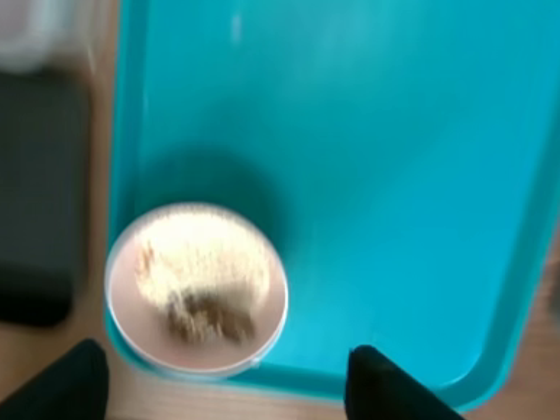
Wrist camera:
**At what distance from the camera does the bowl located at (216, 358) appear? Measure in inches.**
12.5 in.

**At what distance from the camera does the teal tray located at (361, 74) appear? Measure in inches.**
11.9 in.

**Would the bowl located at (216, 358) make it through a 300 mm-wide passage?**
Yes.

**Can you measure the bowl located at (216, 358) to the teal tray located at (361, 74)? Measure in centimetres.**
21.1 cm.

